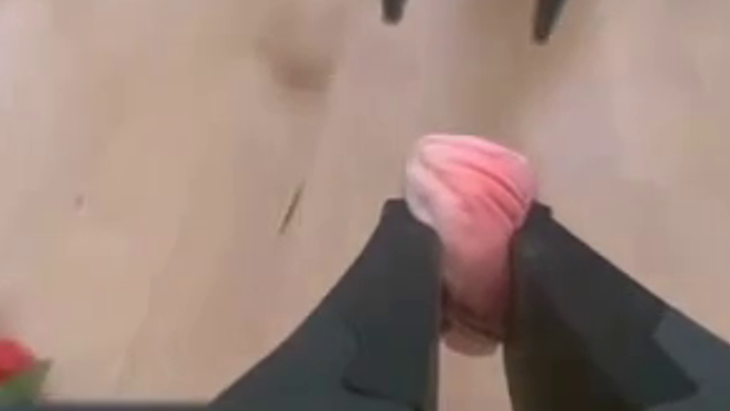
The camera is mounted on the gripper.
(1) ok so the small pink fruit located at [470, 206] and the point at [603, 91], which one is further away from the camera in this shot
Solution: the point at [603, 91]
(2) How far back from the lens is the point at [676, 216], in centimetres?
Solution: around 35.6 cm
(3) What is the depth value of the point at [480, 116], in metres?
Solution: around 0.397 m
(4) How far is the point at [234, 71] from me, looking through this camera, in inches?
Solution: around 16.3 in
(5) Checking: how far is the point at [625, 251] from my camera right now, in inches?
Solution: around 13.4 in
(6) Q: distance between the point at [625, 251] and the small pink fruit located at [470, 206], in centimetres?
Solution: around 26.0 cm
